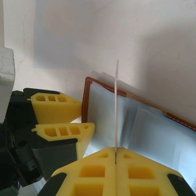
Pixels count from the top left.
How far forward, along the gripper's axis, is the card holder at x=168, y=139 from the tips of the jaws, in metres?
The card holder at x=168, y=139 is 0.025m ahead.
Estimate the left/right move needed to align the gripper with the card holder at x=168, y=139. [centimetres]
Around 3.9cm to the right.
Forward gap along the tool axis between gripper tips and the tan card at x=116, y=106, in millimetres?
Looks like 62mm.
